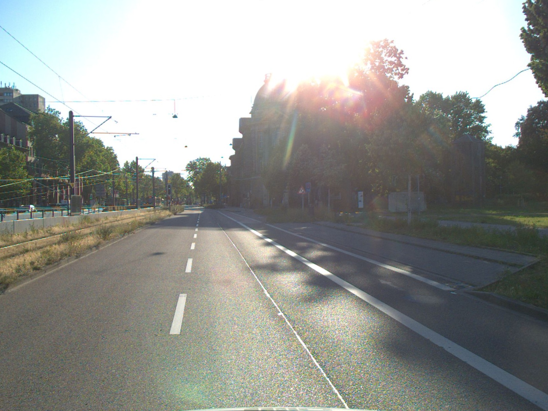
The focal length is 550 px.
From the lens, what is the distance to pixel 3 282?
9.47m

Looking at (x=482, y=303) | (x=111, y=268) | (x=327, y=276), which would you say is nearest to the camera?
(x=482, y=303)

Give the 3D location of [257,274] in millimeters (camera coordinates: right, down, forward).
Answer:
(-358, 1409, 11794)

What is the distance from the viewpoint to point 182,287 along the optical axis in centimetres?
995

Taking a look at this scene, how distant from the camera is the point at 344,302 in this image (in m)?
8.69

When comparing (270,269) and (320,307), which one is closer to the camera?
(320,307)

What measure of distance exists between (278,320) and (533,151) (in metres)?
80.4

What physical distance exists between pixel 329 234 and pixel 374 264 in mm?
11274

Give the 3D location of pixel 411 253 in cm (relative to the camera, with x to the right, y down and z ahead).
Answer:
(403, 135, 1632)

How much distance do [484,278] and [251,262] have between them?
569 centimetres

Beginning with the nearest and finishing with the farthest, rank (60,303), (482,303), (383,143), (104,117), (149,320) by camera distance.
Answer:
(149,320) → (60,303) → (482,303) → (383,143) → (104,117)

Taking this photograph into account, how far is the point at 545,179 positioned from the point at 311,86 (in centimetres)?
3605

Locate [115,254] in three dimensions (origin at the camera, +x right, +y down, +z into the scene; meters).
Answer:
(-4.58, 1.36, 15.91)

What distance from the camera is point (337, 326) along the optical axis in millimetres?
7059

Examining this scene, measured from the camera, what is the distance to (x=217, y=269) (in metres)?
12.6

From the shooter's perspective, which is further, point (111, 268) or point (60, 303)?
point (111, 268)

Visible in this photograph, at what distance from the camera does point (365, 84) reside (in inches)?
2467

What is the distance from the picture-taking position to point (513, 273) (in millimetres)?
10603

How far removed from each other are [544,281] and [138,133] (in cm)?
3032

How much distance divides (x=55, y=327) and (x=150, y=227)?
24755 millimetres

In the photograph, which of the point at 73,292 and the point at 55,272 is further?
the point at 55,272

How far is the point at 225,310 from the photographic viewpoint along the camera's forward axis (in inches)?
315

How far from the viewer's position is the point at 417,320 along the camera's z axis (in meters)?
7.53
